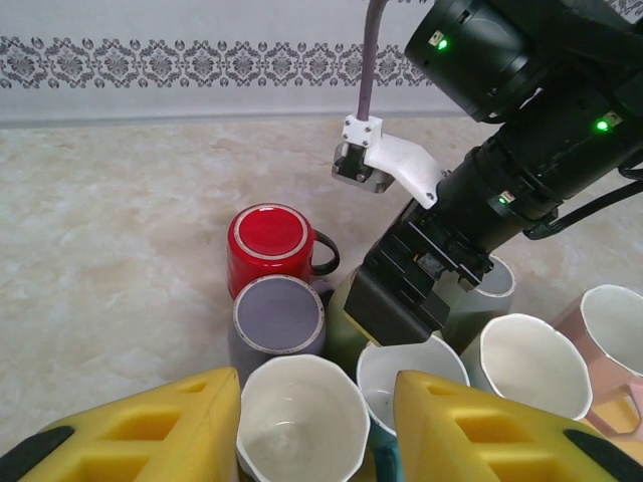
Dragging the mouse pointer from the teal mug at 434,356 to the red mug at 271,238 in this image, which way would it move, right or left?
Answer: Left.
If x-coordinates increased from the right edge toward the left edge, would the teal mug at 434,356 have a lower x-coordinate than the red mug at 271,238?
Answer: Yes.
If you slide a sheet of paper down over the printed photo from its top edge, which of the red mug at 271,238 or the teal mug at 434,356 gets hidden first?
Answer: The red mug.
